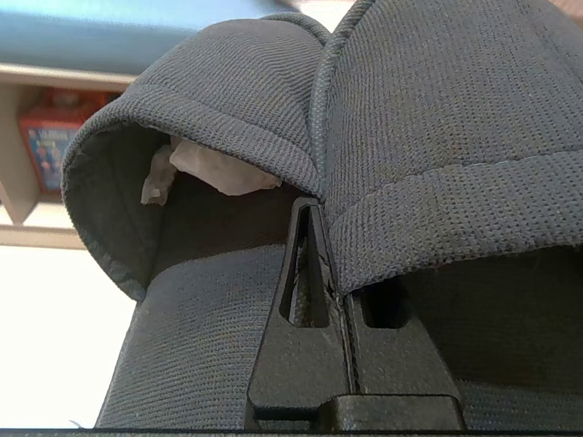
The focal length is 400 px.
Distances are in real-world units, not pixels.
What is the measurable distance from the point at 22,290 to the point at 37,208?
185 millimetres

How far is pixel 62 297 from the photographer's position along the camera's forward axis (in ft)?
2.71

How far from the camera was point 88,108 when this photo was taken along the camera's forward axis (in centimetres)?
87.0

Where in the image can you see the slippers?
[455,137]

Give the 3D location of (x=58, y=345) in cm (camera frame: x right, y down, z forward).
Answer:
(-44.7, 24.4, 75.5)

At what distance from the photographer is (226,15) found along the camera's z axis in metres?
0.66

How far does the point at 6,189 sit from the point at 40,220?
0.10m

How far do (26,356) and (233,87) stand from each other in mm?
815

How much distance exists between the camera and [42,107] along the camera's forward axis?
33.44 inches

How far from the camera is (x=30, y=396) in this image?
68.7 cm

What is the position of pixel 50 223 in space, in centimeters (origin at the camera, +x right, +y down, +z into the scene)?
(-52.9, 1.1, 86.8)

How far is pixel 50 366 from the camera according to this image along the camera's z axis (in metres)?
0.73

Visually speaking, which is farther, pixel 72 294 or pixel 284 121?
pixel 72 294

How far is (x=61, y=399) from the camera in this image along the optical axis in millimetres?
689

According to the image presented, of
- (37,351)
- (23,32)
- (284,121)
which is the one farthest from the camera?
(37,351)

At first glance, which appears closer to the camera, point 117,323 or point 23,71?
point 23,71

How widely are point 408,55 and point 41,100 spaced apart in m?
0.96

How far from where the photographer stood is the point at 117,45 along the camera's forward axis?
62.8 centimetres
